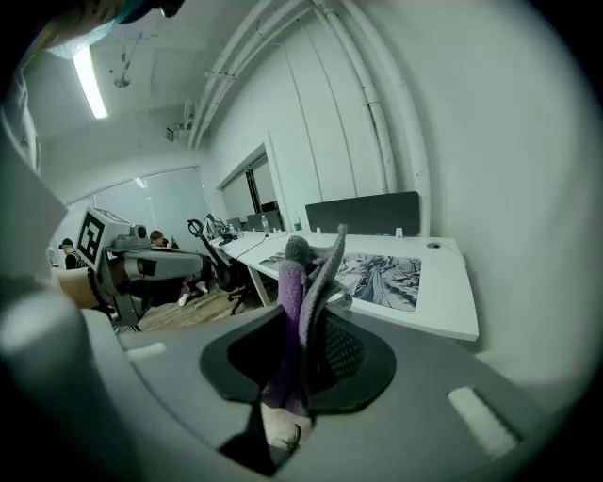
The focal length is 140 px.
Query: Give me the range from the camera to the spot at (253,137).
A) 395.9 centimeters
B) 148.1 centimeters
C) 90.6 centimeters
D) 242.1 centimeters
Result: B
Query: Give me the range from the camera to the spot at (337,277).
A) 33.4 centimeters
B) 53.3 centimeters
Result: B
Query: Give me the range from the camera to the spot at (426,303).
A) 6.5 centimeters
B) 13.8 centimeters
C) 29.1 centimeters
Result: C
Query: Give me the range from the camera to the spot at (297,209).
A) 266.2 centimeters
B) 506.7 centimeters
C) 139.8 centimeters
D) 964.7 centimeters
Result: C
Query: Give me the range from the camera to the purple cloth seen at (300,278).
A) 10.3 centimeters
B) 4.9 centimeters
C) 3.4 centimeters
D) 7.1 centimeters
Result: A
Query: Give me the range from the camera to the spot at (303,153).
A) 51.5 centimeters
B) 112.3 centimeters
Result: B
